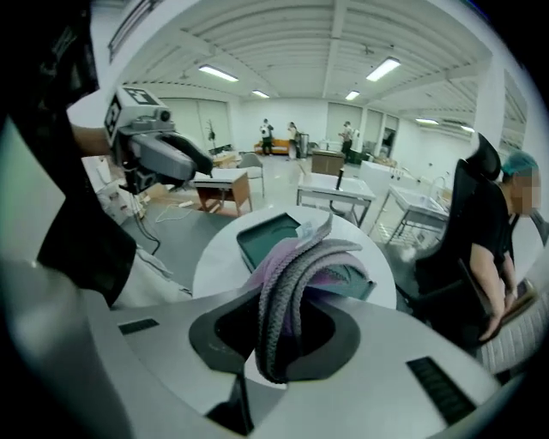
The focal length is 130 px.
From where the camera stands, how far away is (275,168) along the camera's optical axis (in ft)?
13.079

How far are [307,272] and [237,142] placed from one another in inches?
270.21

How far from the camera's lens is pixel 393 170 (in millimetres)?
2533

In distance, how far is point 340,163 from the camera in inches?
110.37

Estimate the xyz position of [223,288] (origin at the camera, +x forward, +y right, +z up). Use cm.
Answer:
(24.9, -11.5, -14.6)

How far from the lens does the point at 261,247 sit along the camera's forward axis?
25.1 centimetres

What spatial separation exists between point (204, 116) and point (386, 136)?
25.013 ft

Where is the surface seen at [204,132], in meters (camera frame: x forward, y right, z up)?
(3.772, -2.603, 3.177)

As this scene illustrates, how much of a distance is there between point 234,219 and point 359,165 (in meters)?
5.724

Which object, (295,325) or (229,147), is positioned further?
(229,147)

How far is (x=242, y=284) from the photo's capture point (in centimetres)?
25.9

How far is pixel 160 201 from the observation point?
6.911 ft

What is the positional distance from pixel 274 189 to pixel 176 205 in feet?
6.433

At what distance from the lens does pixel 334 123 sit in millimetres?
4580

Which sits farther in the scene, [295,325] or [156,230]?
[156,230]

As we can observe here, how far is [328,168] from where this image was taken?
2.982 meters

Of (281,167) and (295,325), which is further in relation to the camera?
(281,167)

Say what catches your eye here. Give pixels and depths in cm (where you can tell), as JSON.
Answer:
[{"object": "table", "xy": [377, 279]}, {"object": "box", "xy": [269, 237], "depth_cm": 27.4}, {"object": "cloth", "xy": [295, 275], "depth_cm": 7.4}]
